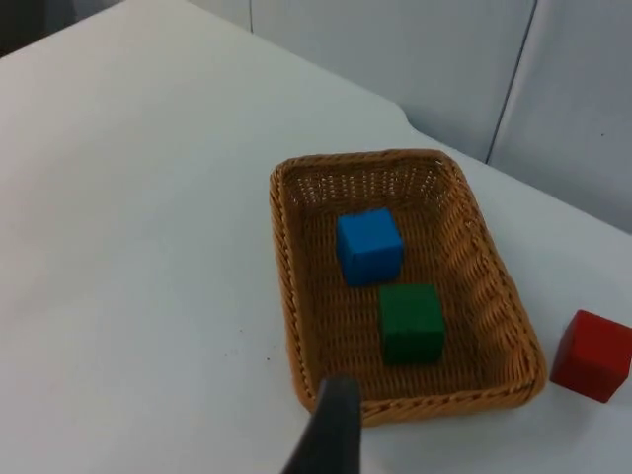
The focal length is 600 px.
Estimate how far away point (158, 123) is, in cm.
74.9
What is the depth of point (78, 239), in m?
0.623
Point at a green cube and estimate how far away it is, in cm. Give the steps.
Position in the image: (411, 318)
Edges: (410, 284), (414, 362)
Size in pixels = √((414 − 410)² + (362 − 284)²) = 78 px
Actual size ≈ 6.7 cm
Distance = focal length × actual size / size in pixels = 600 × 6.7 / 78 = 51.5 cm
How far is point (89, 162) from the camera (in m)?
0.700
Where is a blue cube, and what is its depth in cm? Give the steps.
Position in the image: (369, 246)
Edges: (363, 212), (376, 282)
Size in pixels = √((376 − 363)² + (282 − 212)²) = 71 px
Actual size ≈ 6.8 cm
Distance = focal length × actual size / size in pixels = 600 × 6.8 / 71 = 57.5 cm
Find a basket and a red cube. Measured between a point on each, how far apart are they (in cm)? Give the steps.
Basket: pixel (492, 367), depth ≈ 51.0 cm
Red cube: pixel (593, 357), depth ≈ 48.8 cm
Gap across the image ≈ 7.6 cm
Depth gap = 51.0 − 48.8 = 2.2 cm
Total distance = √(gap across the image² + depth gap²) = √(7.6² + 2.2²) = 7.9 cm
